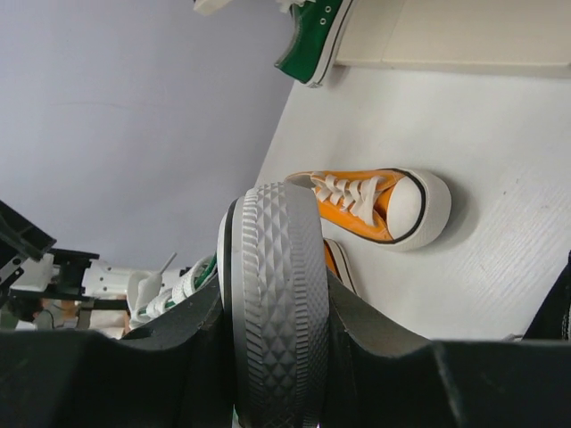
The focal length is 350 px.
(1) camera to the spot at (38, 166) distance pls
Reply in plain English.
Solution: About 70.9 centimetres.
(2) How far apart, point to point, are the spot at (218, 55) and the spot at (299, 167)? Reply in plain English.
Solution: That's roughly 29.4 centimetres.
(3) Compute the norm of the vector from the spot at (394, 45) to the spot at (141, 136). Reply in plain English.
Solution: approx 55.0 centimetres
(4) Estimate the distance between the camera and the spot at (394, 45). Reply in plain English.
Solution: Approximately 41.2 centimetres.
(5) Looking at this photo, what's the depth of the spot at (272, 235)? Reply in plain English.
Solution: 9.1 centimetres from the camera.
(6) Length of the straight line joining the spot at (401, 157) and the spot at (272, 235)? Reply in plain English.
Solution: Straight line: 35.2 centimetres.
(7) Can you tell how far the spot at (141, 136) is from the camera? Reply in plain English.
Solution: I'd estimate 74.4 centimetres.
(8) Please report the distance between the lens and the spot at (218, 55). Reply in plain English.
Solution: Its depth is about 70.6 centimetres.
